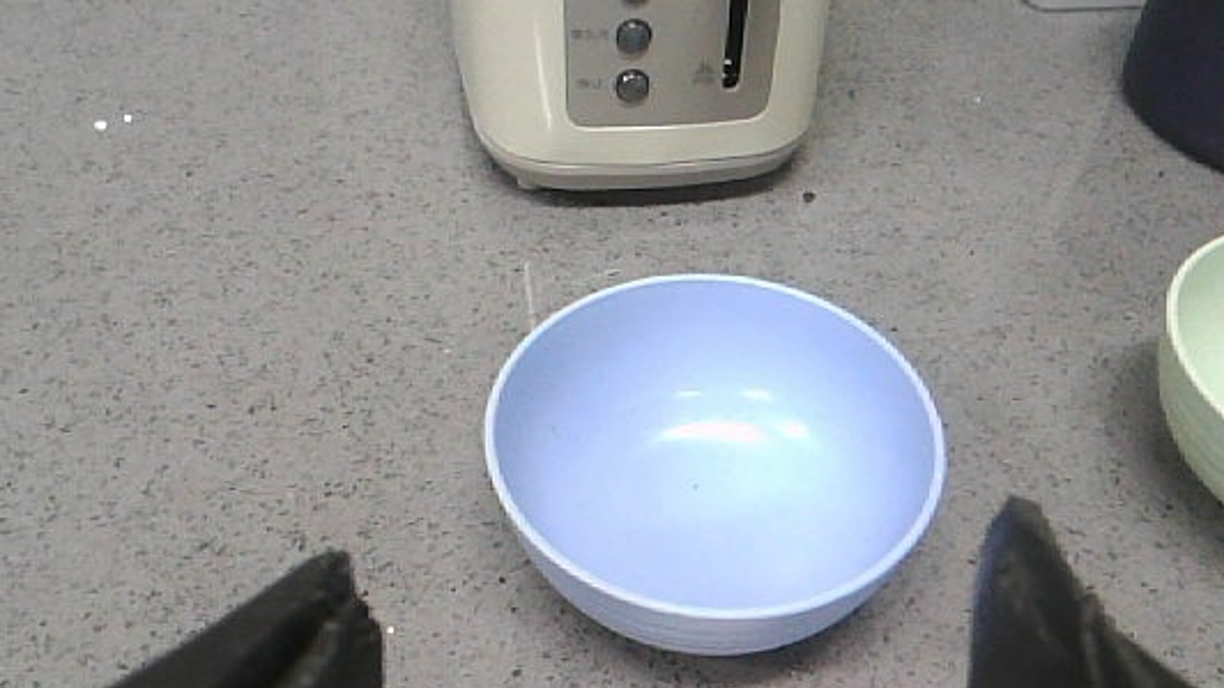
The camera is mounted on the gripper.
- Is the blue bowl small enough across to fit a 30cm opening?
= Yes
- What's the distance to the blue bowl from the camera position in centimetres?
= 38.4
